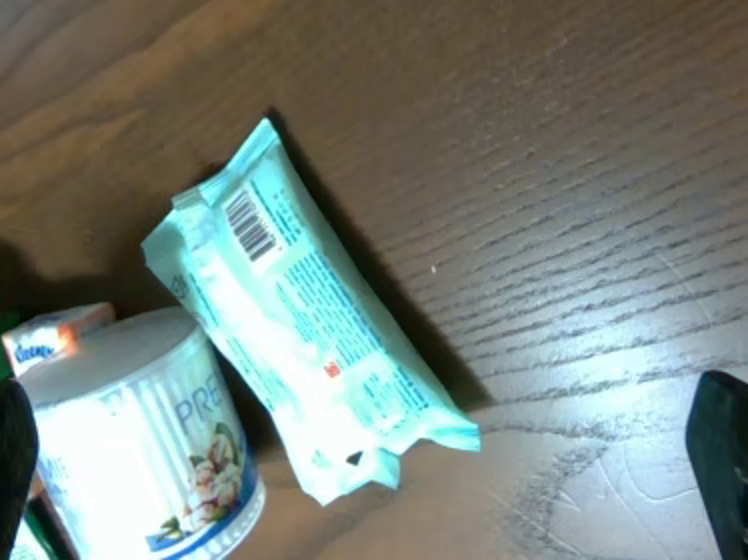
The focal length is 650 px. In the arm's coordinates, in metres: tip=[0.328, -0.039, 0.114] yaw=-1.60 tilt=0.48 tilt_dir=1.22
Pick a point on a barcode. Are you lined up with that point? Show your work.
Barcode: pixel (257, 239)
Going straight down, the gripper lands at: (528, 209)
Gap right in the image ~ -0.090 m
Gap up in the image ~ -0.019 m
Image right, in the arm's axes = (cos(yaw), sin(yaw)) = (cos(-1.60), sin(-1.60)) = (-0.029, -1.000)
Image up, in the arm's axes = (-sin(yaw), cos(yaw)) = (1.000, -0.029)
Move = gap right * image right + gap up * image up = -0.090 * (-0.029, -1.000) + (-0.019) * (1.000, -0.029) = (-0.016, 0.091) m
New position = tip + move = (0.328, -0.039) + (-0.016, 0.091) = (0.312, 0.052) m
Distance to move = sqrt((-0.016)**2 + 0.091**2) = 0.092 m
Lined up (within 0.02 m)? 0.092 >= 0.02, so no
